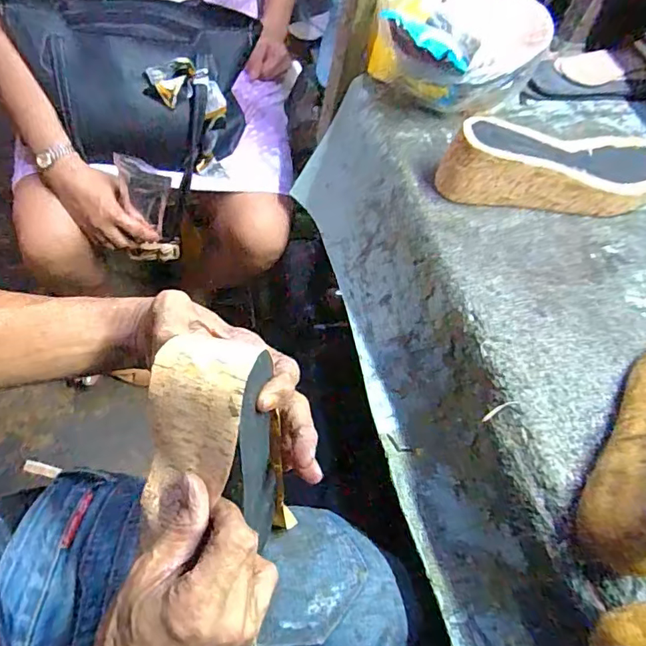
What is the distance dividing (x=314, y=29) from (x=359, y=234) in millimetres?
663

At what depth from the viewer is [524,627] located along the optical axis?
391mm

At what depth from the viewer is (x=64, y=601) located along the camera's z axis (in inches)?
14.08

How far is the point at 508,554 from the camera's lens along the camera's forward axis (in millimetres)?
397

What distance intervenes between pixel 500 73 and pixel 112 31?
45.4 centimetres

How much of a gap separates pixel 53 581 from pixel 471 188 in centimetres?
48.8

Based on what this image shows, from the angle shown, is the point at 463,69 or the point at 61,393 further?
the point at 61,393

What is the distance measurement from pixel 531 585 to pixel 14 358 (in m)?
0.42

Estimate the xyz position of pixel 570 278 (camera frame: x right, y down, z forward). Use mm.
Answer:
(215, -38, 484)

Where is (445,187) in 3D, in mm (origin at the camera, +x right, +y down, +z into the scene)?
(111, -127, 505)

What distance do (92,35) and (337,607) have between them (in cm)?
69.1

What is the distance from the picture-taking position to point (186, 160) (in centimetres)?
72.9

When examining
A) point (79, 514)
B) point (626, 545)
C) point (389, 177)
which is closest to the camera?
point (626, 545)

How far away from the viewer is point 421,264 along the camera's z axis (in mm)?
500

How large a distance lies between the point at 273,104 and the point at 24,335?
58.0 centimetres

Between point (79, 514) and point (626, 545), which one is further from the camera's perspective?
point (79, 514)

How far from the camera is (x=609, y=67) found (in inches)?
25.86

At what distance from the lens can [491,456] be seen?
408 millimetres

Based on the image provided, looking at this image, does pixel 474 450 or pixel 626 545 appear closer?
pixel 626 545

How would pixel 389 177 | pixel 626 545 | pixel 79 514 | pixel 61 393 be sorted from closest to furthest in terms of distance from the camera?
pixel 626 545
pixel 79 514
pixel 389 177
pixel 61 393

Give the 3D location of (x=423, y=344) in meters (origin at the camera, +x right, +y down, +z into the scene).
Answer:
(0.093, 0.022, 0.508)

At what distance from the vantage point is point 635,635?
29.0cm

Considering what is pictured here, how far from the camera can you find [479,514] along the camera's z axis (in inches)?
16.85
